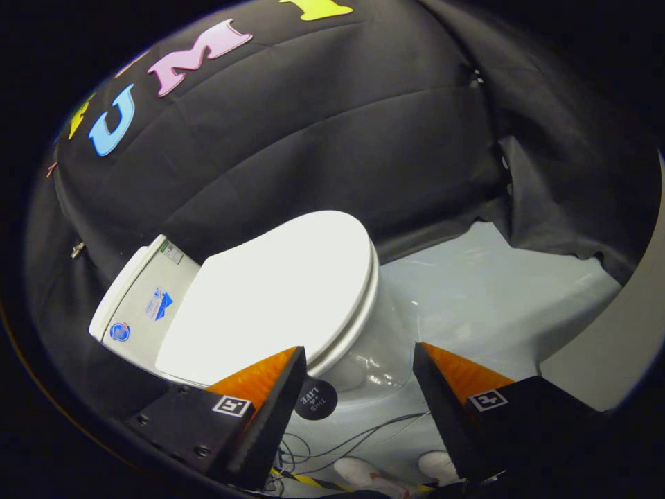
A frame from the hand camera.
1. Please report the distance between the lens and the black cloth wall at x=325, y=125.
0.554 metres
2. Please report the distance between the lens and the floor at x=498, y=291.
0.534 metres
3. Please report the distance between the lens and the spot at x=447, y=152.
0.624 metres
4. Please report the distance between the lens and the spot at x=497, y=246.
0.644 metres
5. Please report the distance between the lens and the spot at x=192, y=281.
0.510 metres
